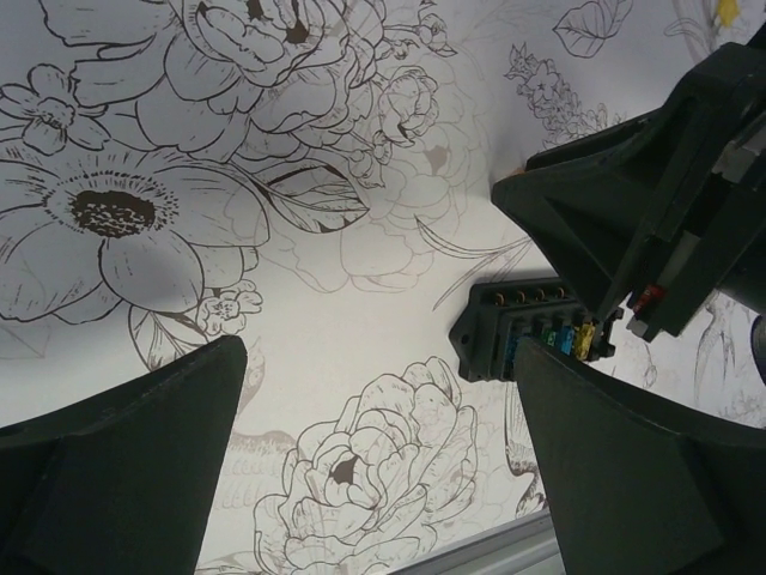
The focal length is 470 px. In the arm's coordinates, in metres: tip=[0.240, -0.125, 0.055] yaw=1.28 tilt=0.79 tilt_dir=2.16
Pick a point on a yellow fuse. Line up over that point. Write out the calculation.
Yellow fuse: pixel (583, 338)
Where the gripper would land: (300, 302)
Error right in the picture ≈ 0.143 m
Error up in the picture ≈ -0.037 m
Picture right, in the arm's axes = (cos(yaw), sin(yaw)) = (cos(1.28), sin(1.28)) = (0.287, 0.958)
Picture up, in the arm's axes = (-sin(yaw), cos(yaw)) = (-0.958, 0.287)
Move = error right × picture right + error up × picture up = 0.143 × (0.287, 0.958) + (-0.037) × (-0.958, 0.287) = (0.076, 0.126) m
Target = tip + move = (0.240, -0.125) + (0.076, 0.126) = (0.316, 0.001) m
Distance to move = √(0.076² + 0.126²) = 0.147 m
Lined up before the move (within 0.02 m)? 0.147 ≥ 0.02, so no
